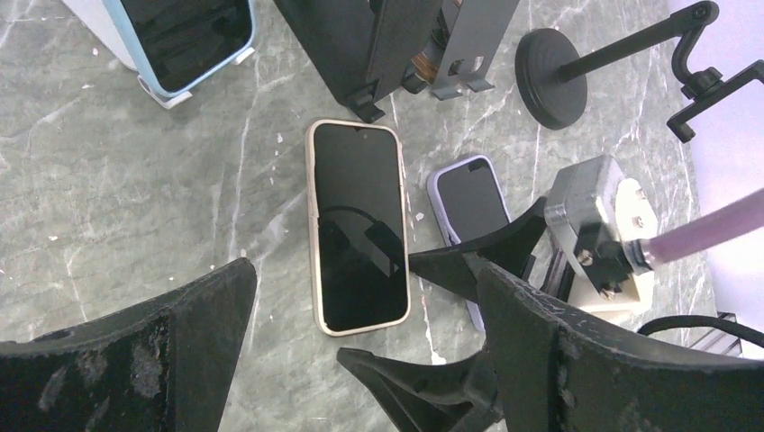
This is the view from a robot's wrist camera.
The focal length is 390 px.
Operator: hey, could you tell me where the blue-edged phone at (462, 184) is compared to the gripper's fingertips? i'd like x, y, z in centimeters, with the camera's axes being x right, y down, z forward.
Robot: (7.7, -4.7, 19.0)
